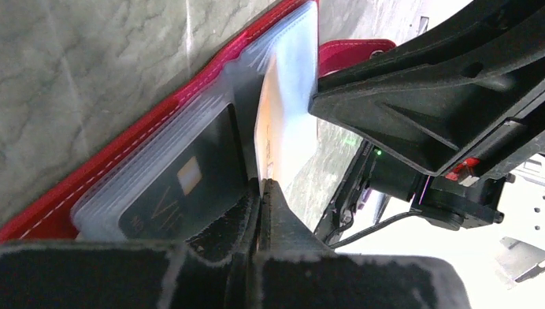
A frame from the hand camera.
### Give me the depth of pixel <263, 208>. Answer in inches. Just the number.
4.2

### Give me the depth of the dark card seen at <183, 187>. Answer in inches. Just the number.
4.5

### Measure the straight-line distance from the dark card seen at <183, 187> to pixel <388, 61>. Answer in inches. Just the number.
4.8

